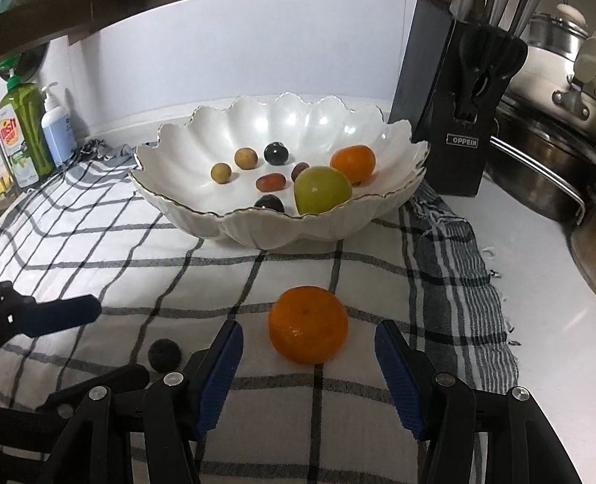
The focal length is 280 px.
Query: In this picture, how far from the camera is the counter seen at (528,256) (m)?
Result: ~0.214 m.
Query: In this picture, how far from the camera is the white bowl seen at (260,229) (m)?
Result: ~0.160 m.
Query: In this picture, how far from the camera is the point at (99,310) (m)?
Result: ~0.133 m.
Query: In this picture, how far from the camera is the point at (95,209) (m)?
Result: ~0.285 m.
Query: In this picture, how far from the camera is the checked cloth seen at (125,265) (m)?
Result: ~0.213 m.
